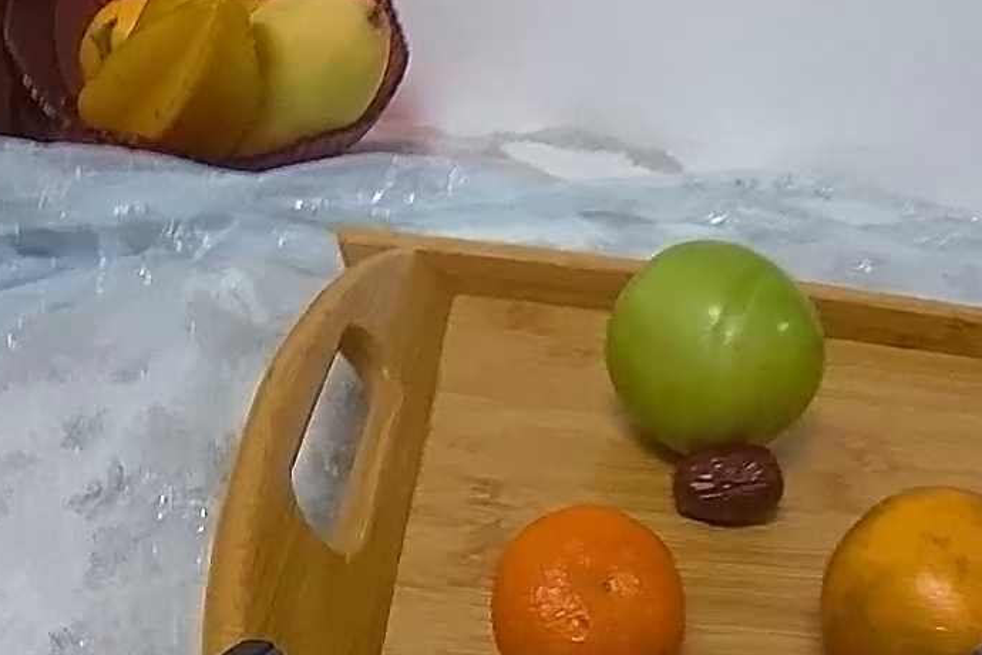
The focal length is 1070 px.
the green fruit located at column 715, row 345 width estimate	0.058 m.
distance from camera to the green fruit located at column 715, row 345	0.276 m.
